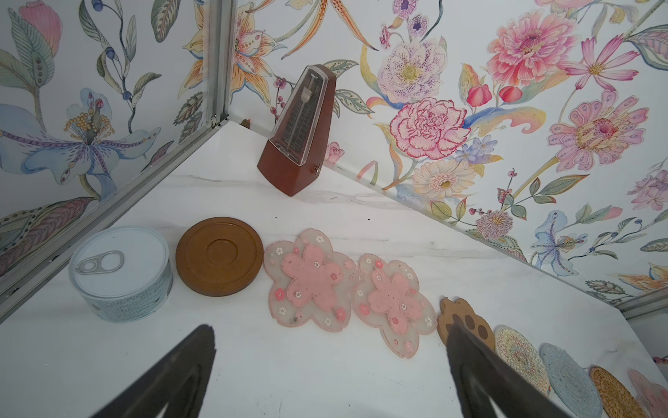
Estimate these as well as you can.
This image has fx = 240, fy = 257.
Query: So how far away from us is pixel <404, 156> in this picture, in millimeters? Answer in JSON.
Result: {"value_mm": 558}
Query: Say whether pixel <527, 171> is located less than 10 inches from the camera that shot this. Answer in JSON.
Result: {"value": false}
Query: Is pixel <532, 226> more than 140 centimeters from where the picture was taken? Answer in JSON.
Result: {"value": false}
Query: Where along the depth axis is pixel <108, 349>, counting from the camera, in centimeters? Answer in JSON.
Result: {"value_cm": 23.6}
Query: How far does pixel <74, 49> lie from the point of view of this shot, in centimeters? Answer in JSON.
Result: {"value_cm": 24.9}
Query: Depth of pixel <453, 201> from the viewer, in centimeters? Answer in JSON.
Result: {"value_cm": 61.0}
